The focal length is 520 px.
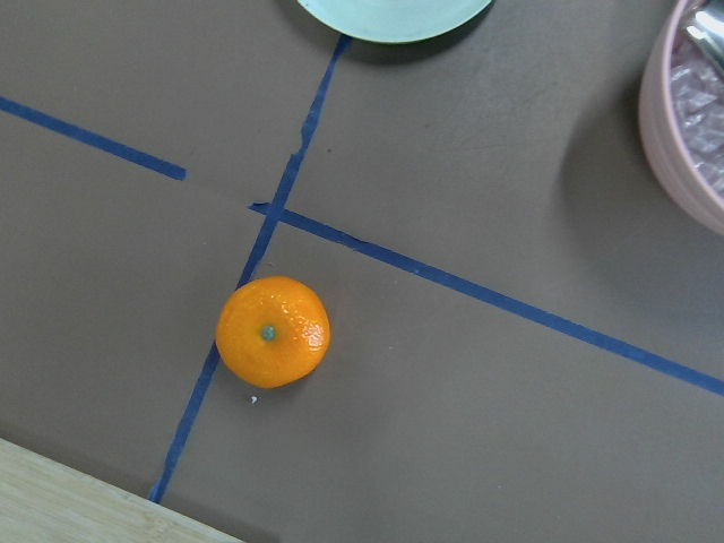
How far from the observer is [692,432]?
37.2 centimetres

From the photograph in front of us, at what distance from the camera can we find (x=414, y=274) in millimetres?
382

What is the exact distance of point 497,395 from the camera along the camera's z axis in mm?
377

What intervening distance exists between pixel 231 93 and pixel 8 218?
7.55 inches

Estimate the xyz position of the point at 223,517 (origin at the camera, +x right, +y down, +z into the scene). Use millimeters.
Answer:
(-101, 179, 377)

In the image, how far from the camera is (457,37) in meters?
0.390

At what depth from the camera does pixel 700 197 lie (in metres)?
0.298

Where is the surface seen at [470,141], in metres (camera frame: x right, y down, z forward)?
(0.079, -0.094, 0.386)

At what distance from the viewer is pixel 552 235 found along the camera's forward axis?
38.1 cm

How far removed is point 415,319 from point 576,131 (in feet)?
0.597

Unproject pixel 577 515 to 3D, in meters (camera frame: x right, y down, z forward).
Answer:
(0.152, 0.175, 0.371)

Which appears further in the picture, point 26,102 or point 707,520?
point 26,102

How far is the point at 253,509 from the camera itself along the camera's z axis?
377 mm

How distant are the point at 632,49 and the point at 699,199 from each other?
0.151 m

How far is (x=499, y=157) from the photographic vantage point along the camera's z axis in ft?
1.263

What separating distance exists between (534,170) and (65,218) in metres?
0.350

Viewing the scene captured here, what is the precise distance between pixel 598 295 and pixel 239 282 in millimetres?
262

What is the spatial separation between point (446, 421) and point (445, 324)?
2.75 inches

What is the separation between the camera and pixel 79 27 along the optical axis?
0.397 meters
